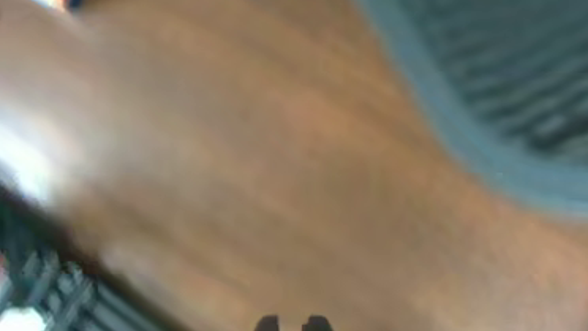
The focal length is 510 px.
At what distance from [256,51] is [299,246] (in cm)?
20.0

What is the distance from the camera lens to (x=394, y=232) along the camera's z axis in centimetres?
46.9

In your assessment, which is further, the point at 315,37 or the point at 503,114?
the point at 315,37

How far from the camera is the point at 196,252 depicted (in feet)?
1.651

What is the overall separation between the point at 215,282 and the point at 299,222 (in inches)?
3.92

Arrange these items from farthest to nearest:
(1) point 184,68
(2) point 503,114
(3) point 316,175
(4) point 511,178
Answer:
(1) point 184,68, (3) point 316,175, (2) point 503,114, (4) point 511,178

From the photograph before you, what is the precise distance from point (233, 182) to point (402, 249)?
17.3 cm

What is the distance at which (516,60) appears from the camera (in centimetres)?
44.3

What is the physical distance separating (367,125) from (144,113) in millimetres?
232

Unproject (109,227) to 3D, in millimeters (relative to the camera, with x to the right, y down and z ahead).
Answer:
(-188, 63, 526)

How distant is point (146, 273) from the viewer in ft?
1.677

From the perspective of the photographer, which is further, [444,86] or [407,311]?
[407,311]

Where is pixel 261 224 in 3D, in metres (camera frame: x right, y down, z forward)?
(-0.031, 0.056, 0.495)

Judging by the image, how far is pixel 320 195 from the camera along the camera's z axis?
1.599ft

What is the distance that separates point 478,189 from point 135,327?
0.349 m

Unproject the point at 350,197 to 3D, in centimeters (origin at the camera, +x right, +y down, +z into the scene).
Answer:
(5.3, 2.9, 48.2)

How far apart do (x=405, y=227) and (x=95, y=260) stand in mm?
311

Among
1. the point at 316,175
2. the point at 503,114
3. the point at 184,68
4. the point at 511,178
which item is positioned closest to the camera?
the point at 511,178

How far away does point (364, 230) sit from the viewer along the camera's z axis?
47.4 centimetres

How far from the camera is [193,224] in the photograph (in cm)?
50.9

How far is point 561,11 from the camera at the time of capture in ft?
1.447

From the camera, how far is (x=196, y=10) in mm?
542

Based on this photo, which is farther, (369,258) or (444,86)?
(369,258)
